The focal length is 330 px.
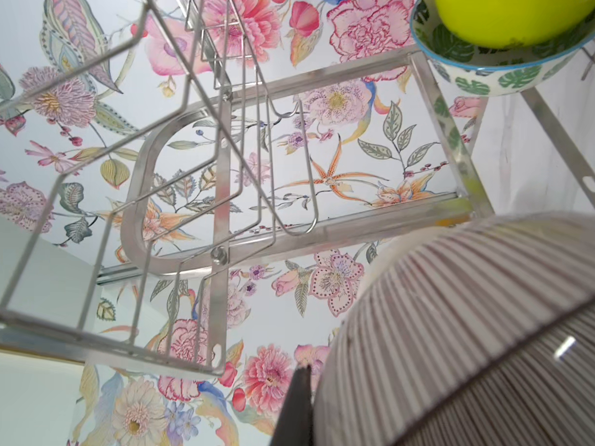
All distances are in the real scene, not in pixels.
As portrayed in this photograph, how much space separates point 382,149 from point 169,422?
27.38 inches

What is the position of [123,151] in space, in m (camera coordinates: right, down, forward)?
(-0.302, -0.119, 0.589)

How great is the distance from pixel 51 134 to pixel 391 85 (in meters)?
0.551

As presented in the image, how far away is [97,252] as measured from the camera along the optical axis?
0.869m

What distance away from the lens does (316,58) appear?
1.514 ft

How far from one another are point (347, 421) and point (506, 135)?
1.636 ft

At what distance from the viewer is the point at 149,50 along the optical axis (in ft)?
1.434

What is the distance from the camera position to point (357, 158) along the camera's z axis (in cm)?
64.4

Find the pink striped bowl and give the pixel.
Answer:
(522, 327)

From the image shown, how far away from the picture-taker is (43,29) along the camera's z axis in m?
0.407

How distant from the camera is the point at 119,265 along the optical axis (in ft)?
3.029

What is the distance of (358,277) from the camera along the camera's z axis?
775mm

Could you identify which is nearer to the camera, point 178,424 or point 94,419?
point 178,424

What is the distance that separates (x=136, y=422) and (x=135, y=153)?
1.794 feet

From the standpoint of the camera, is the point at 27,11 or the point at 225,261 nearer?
the point at 225,261

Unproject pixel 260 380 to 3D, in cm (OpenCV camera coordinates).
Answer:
(-7.5, 31.3, 73.3)

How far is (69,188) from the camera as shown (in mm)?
657

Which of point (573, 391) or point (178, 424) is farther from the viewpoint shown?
point (178, 424)
